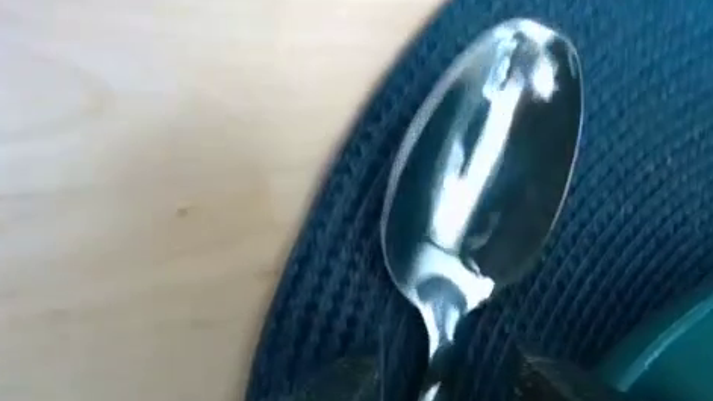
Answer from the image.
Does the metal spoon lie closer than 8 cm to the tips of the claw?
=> Yes.
